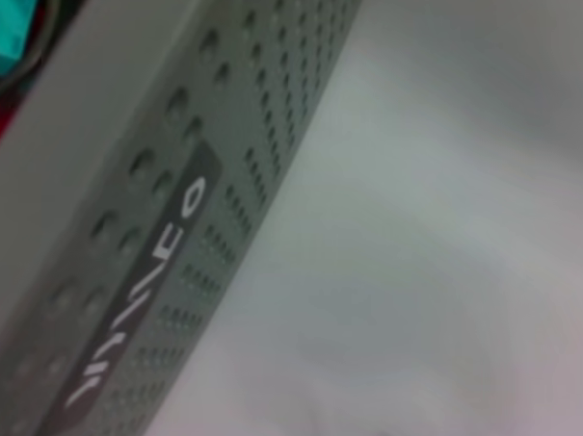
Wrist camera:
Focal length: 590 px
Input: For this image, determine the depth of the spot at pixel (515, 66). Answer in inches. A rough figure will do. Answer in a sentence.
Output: The distance between the lens and the spot at pixel (515, 66) is 9 inches.
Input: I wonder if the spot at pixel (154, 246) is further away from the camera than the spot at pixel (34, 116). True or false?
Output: true
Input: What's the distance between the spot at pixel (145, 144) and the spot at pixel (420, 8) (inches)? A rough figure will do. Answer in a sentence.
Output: The distance of the spot at pixel (145, 144) from the spot at pixel (420, 8) is about 7 inches.
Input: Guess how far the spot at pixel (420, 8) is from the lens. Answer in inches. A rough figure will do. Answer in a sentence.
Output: In camera coordinates, the spot at pixel (420, 8) has a depth of 9 inches.
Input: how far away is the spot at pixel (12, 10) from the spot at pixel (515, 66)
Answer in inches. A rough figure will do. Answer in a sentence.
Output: The direct distance between the spot at pixel (515, 66) and the spot at pixel (12, 10) works out to 7 inches.
